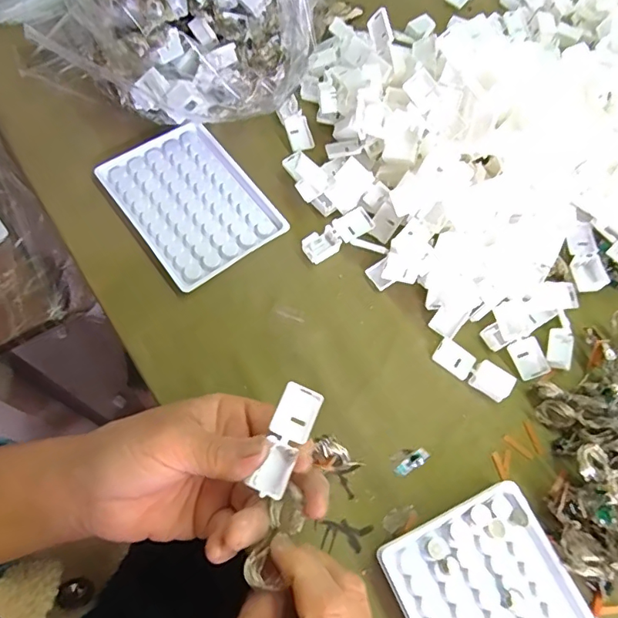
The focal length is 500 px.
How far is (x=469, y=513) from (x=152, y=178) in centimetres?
32.2

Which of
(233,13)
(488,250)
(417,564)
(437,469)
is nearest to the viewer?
(417,564)

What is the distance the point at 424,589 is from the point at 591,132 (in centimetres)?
33.2

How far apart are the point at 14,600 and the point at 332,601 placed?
0.596 ft

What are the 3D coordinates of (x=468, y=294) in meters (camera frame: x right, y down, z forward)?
(0.113, -0.010, 0.354)

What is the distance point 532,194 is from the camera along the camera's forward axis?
1.184ft

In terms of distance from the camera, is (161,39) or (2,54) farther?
(2,54)

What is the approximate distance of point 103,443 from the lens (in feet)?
0.843

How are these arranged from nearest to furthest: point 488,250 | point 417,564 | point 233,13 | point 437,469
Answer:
point 417,564 → point 437,469 → point 488,250 → point 233,13

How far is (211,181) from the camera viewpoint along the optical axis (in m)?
0.389

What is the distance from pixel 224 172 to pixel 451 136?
0.173m

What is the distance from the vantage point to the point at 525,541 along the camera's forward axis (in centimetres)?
29.3

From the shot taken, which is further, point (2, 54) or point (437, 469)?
point (2, 54)

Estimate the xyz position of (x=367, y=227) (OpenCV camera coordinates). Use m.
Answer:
(0.045, -0.061, 0.377)

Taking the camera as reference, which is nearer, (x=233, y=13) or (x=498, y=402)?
(x=498, y=402)

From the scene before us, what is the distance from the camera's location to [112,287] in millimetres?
346

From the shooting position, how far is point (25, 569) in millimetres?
301

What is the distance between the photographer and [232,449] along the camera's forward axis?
0.241 meters

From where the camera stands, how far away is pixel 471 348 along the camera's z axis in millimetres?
355

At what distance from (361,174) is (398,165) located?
28 millimetres

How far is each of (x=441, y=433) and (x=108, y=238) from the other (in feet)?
0.896

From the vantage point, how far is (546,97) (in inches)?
14.05

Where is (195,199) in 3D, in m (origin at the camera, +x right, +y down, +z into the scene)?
(-0.087, -0.084, 0.382)
